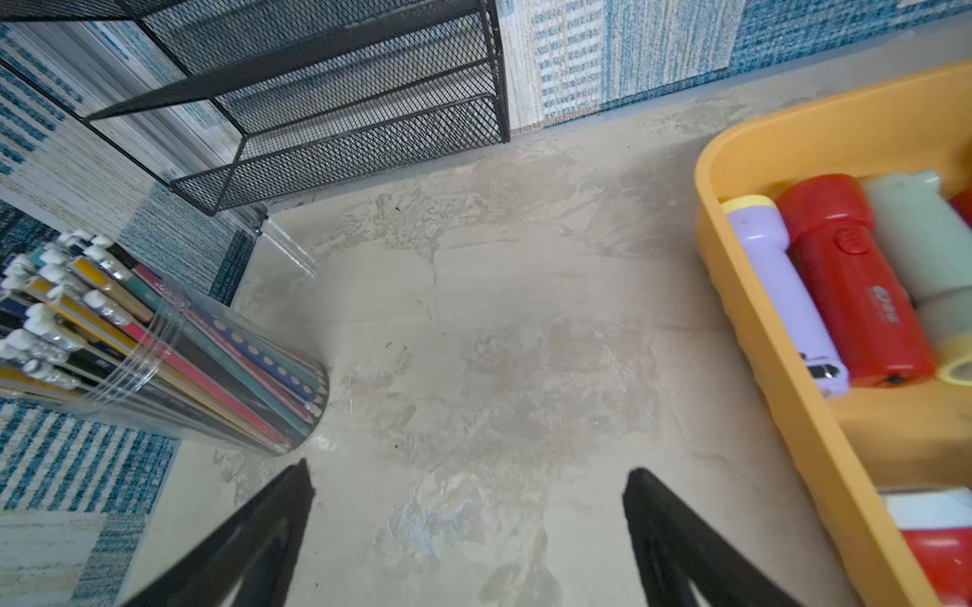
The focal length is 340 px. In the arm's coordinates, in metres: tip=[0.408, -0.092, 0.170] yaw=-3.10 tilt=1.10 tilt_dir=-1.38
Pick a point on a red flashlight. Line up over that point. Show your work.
Red flashlight: pixel (855, 289)
Where the gripper would land: (538, 520)
Offset right in the picture ≈ 0.193 m
Offset up in the picture ≈ 0.097 m
Picture right, in the arm's axes = (cos(yaw), sin(yaw)) = (cos(-3.10), sin(-3.10)) = (-0.999, -0.042)
Picture up, in the arm's axes = (-sin(yaw), cos(yaw)) = (0.042, -0.999)
Move = offset right · picture right + offset up · picture up = 0.193 · (-0.999, -0.042) + 0.097 · (0.042, -0.999) = (-0.189, -0.105) m
Goal = tip + move = (0.408, -0.092) + (-0.189, -0.105) = (0.219, -0.197) m
Length of the move = √((-0.189)² + (-0.105)²) = 0.216 m
Lined up before the move (within 0.02 m)? 0.216 ≥ 0.02, so no
